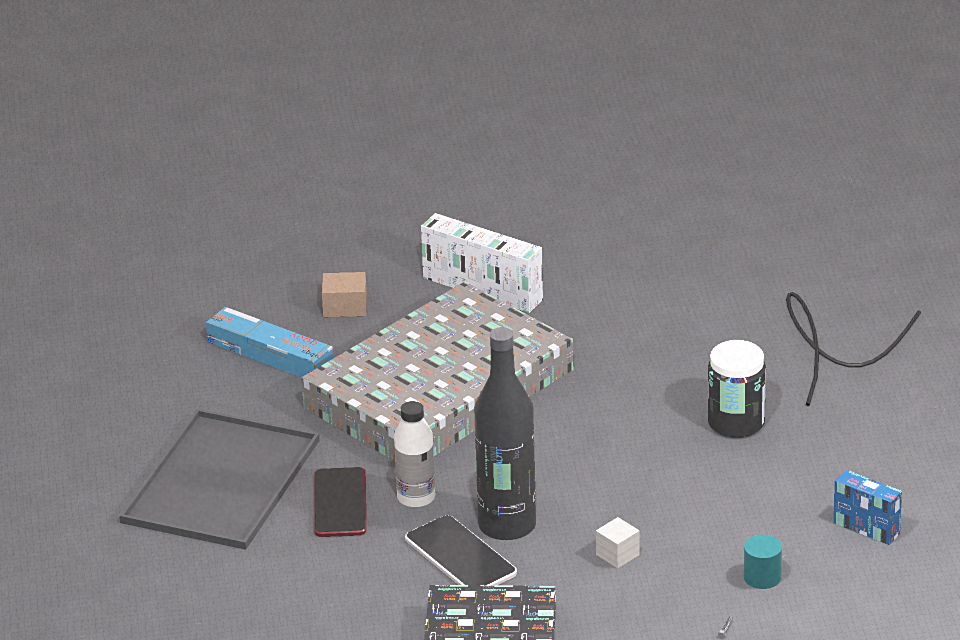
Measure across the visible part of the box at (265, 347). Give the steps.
Actual span ≈ 5.3 cm
Opposite edges: (261, 361), (274, 325)
Span in the image = √((274 − 261)² + (361 − 325)²) = 38 px
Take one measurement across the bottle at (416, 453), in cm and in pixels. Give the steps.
Actual span ≈ 5.0 cm
Opposite edges: (395, 454), (433, 453)
Span in the image = √((433 − 395)² + (454 − 453)²) = 38 px
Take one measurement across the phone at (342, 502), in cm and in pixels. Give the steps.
Actual span ≈ 6.7 cm
Opposite edges: (314, 502), (365, 502)
Span in the image = 365 − 314 = 51 px
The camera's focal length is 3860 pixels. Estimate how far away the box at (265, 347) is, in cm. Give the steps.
Depth = focal length × actual span / span in the image = 3860 × 5.3 / 38 = 538.4 cm
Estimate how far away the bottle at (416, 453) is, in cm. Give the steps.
Depth = focal length × actual span / span in the image = 3860 × 5.0 / 38 = 507.9 cm
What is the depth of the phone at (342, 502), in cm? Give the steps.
Depth = focal length × actual span / span in the image = 3860 × 6.7 / 51 = 507.1 cm
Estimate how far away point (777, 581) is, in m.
4.926
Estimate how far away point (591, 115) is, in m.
5.878
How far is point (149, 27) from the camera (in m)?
6.134
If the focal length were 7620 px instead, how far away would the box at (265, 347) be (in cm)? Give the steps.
Depth = focal length × actual span / span in the image = 7620 × 5.3 / 38 = 1062.8 cm
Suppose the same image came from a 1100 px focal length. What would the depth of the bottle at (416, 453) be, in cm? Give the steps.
Depth = focal length × actual span / span in the image = 1100 × 5.0 / 38 = 144.7 cm
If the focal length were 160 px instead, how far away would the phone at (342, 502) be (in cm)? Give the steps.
Depth = focal length × actual span / span in the image = 160 × 6.7 / 51 = 21.0 cm
